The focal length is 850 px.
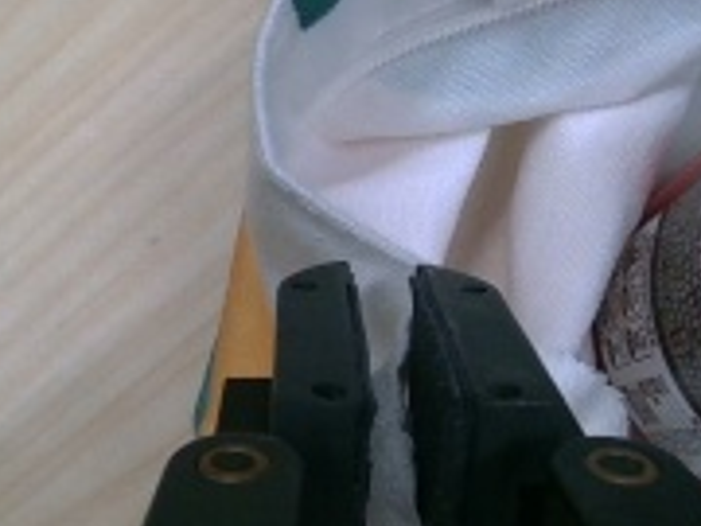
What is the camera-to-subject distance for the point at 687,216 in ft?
0.404

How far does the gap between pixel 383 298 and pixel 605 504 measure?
49mm

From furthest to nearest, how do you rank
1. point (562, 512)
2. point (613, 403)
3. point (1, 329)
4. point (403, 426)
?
point (1, 329) > point (613, 403) > point (403, 426) > point (562, 512)

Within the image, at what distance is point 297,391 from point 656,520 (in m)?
0.035

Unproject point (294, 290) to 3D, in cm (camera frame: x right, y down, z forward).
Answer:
(-0.7, 0.3, 10.4)

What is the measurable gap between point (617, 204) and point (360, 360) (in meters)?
0.065

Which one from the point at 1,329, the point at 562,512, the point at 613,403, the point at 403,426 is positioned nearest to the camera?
the point at 562,512

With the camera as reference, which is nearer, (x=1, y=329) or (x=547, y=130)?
(x=547, y=130)

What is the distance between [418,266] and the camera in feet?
0.364

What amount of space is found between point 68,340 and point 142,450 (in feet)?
0.089

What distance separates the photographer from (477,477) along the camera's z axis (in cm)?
8.0

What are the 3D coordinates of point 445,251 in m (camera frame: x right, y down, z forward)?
(0.015, -0.002, 0.133)

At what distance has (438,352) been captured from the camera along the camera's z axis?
3.64 inches

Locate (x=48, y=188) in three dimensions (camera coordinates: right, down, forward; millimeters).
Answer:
(-63, -15, 177)

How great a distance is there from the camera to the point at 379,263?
0.365 feet

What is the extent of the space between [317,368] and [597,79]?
0.237 ft

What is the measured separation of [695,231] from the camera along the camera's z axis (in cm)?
12.0

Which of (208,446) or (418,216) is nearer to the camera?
(208,446)

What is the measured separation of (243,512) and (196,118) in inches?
5.00

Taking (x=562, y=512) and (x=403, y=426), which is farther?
(x=403, y=426)

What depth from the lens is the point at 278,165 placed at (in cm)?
11.1

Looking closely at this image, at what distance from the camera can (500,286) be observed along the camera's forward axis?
0.142 m

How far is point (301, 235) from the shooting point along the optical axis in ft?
0.365
